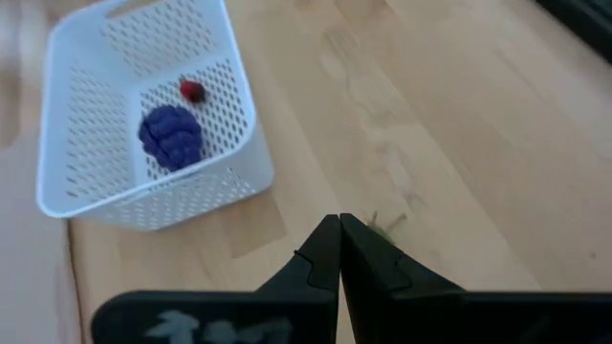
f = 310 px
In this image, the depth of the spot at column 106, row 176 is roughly 26 cm.
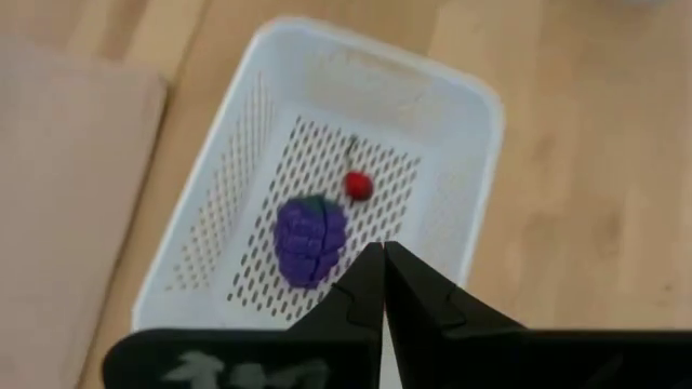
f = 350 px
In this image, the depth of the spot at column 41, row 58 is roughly 27 cm.
